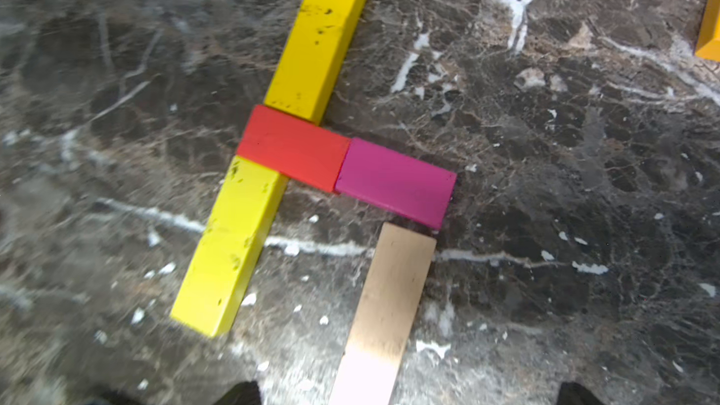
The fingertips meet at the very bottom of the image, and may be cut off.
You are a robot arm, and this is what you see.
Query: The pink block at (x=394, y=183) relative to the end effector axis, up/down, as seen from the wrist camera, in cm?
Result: Up by 1.9 cm.
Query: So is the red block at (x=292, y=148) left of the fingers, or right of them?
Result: Left.
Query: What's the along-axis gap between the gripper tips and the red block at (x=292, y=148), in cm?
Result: 11.5 cm.
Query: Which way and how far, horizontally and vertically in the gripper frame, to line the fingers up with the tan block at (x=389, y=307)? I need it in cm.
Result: Left by 0.9 cm, down by 3.1 cm.
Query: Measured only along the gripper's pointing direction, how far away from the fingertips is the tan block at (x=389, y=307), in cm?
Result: 6.8 cm.
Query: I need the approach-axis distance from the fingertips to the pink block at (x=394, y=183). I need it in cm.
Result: 10.0 cm.
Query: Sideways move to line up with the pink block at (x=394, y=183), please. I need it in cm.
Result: Left by 0.7 cm.
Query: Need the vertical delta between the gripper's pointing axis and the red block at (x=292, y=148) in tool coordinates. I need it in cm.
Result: Up by 3.2 cm.
